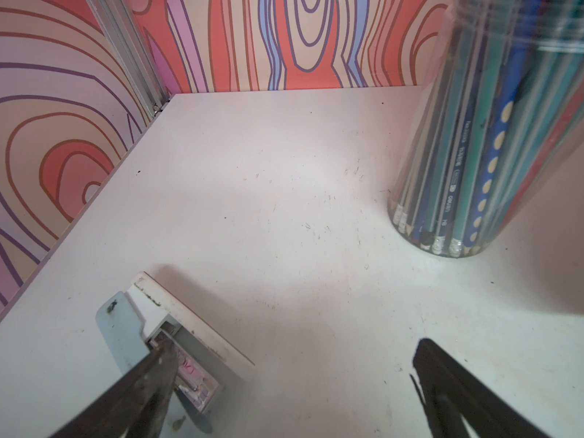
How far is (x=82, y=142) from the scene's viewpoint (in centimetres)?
31.4

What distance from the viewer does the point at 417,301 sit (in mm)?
170

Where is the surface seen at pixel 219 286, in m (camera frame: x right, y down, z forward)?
(-0.055, 0.048, 0.189)

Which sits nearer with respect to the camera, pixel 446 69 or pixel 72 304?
pixel 446 69

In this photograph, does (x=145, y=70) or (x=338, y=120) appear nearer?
(x=338, y=120)

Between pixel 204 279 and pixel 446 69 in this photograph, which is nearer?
pixel 446 69

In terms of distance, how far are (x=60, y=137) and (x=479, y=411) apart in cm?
41.5

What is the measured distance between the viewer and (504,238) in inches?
7.57

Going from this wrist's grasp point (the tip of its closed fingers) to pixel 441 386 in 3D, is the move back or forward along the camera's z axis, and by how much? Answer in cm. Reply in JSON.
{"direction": "back", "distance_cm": 1.7}

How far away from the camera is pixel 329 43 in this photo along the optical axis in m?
0.350

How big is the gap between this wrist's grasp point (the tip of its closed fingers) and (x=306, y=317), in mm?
76

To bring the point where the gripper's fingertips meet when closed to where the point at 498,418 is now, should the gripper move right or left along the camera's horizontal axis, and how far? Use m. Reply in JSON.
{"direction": "right", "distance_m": 0.049}

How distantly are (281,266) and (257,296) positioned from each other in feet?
0.090

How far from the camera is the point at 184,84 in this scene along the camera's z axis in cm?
40.3

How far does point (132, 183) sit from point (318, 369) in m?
0.256

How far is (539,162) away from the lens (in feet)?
0.415

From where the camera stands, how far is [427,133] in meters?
0.148

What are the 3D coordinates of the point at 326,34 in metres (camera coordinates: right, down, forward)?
(0.048, -0.244, 0.342)

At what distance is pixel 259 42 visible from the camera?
354 mm

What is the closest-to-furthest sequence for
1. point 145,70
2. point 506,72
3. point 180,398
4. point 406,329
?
point 506,72, point 180,398, point 406,329, point 145,70

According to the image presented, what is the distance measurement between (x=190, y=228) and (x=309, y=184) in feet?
0.390

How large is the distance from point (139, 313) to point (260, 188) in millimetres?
141

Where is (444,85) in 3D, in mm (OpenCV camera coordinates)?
(81, -67, 129)

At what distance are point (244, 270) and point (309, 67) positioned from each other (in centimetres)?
31.9

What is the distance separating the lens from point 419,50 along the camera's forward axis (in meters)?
0.347

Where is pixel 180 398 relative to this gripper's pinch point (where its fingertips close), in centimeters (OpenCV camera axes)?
(-5.7, 3.4, 2.8)

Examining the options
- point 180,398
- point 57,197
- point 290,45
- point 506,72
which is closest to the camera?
point 506,72
